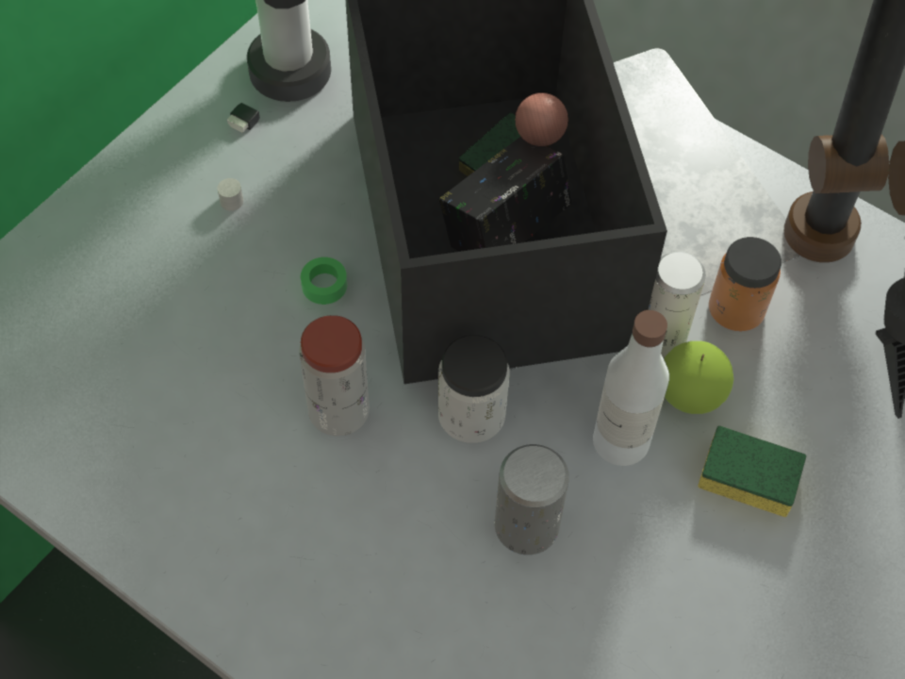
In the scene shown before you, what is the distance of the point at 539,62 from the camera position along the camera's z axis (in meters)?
1.67

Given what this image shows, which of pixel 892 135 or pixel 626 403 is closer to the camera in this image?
pixel 626 403

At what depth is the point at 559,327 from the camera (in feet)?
4.83

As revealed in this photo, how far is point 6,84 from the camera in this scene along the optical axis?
5.255ft

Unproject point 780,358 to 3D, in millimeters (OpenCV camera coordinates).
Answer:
(358, 21, 1539)

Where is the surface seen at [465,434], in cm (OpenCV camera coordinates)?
(1.3, 9.8, 145.7)

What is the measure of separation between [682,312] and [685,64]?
87.9 centimetres

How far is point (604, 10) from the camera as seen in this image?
7.391ft

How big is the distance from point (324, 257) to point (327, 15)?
38.9 cm

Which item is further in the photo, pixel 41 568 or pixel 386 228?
pixel 41 568

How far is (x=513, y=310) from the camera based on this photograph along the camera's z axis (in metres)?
1.43

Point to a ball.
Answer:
[541, 119]

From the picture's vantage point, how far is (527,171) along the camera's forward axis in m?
1.51

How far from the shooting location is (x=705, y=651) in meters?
1.36

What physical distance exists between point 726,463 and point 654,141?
1.471 feet

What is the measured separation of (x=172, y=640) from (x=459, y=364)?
104.1cm

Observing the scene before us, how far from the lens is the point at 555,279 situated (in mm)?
1391

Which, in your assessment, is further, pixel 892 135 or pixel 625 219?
pixel 892 135
